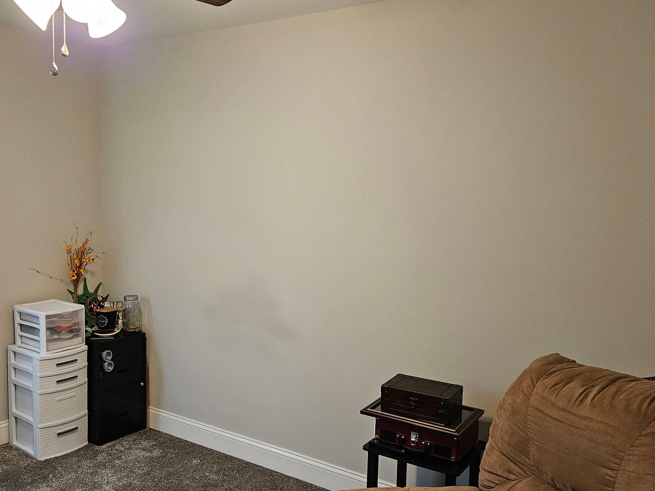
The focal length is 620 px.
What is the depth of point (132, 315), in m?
3.85
